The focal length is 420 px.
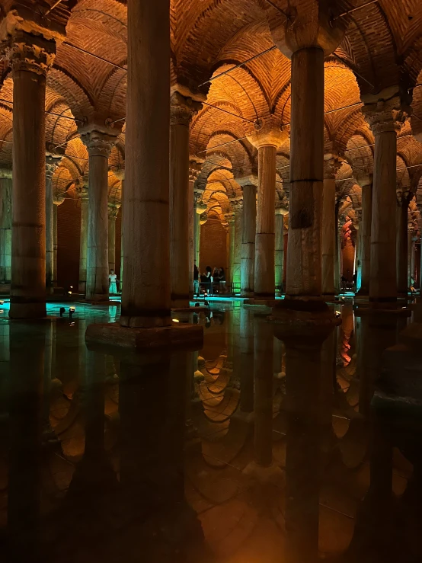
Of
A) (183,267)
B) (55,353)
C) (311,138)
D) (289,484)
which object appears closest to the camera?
(289,484)

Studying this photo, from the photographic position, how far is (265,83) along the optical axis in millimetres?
13930

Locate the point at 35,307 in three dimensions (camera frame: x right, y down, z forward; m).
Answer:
(-3.69, 0.54, 8.77)

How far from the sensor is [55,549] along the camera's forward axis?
4.67 feet

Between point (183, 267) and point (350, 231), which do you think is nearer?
point (183, 267)

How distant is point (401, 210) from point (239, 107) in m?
10.8

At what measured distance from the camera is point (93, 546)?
1445mm

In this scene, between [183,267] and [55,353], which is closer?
[55,353]

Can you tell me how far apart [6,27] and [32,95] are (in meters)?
1.33

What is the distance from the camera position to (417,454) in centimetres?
223

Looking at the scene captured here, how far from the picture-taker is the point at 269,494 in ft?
5.95

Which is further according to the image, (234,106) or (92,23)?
(234,106)

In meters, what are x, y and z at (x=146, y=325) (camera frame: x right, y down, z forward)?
(-0.86, 0.59, 5.58)

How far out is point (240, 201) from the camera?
2614 cm

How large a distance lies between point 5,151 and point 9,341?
52.2 feet

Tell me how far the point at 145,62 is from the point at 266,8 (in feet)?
17.9

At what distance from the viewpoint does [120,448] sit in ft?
7.46

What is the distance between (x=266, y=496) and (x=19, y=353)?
4.11 m

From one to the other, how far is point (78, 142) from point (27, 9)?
1388cm

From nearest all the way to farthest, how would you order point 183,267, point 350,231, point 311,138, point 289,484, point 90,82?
point 289,484
point 311,138
point 183,267
point 90,82
point 350,231

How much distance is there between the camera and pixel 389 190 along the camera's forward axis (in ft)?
36.7

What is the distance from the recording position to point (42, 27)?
327 inches

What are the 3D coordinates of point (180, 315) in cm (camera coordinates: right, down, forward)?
(-74, 84, 1021)
